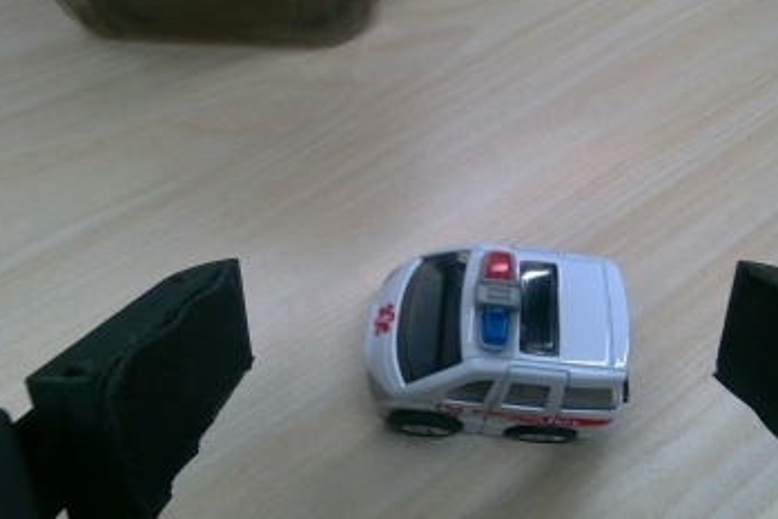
The white toy police car measures 5.9 cm across.
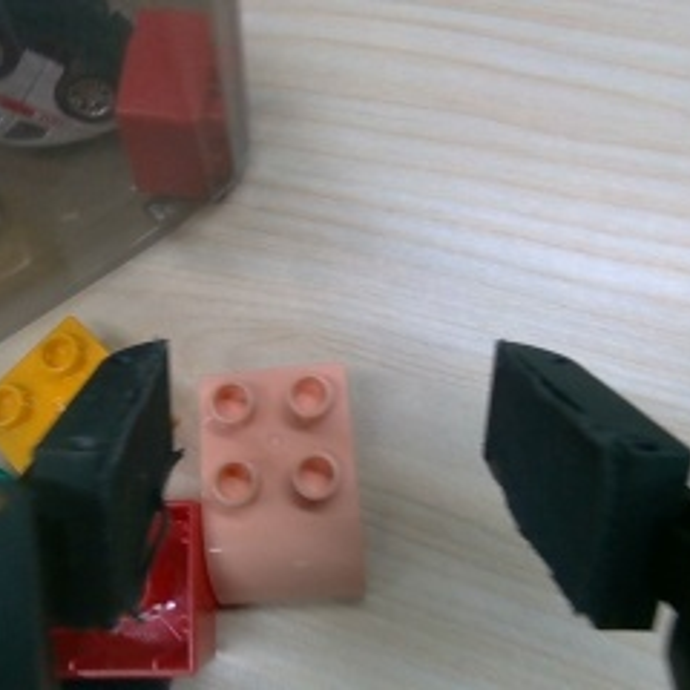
The block near <277, 464> measures 3.0 cm across.
